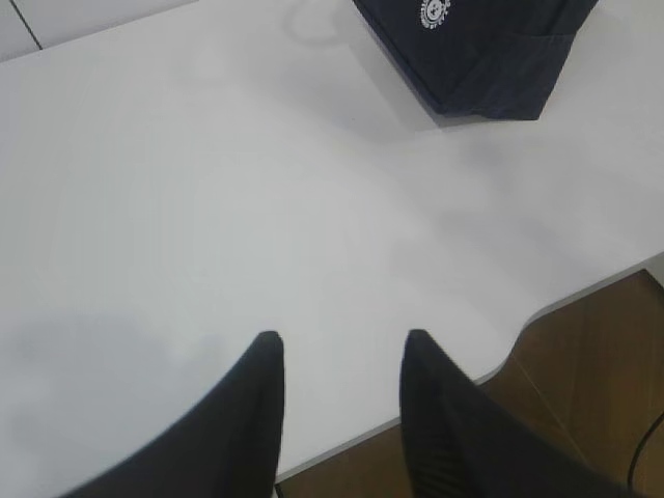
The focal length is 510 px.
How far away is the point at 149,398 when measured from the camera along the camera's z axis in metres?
0.356

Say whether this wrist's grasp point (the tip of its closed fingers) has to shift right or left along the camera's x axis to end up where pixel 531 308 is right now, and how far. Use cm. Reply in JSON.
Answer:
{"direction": "right", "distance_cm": 13.9}

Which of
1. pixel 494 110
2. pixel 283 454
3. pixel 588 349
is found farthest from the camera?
pixel 588 349

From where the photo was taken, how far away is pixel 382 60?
1.798 ft

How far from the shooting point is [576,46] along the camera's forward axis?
52.5cm

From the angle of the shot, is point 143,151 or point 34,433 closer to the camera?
point 34,433

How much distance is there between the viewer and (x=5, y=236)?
461mm

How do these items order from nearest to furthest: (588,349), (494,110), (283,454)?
(283,454), (494,110), (588,349)

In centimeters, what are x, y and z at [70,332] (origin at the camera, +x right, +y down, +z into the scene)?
(-20.1, 7.7, 39.5)

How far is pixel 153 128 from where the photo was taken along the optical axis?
526 mm

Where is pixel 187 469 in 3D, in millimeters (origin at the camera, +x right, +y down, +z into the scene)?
(-19, 31, 67)

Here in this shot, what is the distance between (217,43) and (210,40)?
11 mm

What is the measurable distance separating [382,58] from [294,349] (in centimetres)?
33.7

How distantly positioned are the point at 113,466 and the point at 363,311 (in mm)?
194

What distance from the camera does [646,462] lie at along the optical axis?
97.6 cm

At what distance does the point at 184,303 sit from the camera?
398 millimetres

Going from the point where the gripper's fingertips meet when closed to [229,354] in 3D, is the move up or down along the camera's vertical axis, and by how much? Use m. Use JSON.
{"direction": "down", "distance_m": 0.053}

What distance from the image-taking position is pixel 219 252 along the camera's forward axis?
1.388 ft

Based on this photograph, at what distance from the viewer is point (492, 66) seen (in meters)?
0.397

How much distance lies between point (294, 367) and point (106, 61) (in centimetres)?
45.4

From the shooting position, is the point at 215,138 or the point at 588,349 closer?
the point at 215,138

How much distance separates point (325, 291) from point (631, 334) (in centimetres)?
99.6

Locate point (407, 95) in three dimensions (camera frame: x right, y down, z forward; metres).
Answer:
(0.075, -0.136, 0.510)

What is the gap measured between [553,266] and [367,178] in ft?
0.548

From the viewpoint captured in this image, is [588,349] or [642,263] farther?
[588,349]

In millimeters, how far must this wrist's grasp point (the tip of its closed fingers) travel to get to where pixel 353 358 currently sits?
244

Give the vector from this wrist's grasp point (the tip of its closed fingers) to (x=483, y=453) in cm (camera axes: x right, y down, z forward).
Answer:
(1.8, -0.5, -4.9)
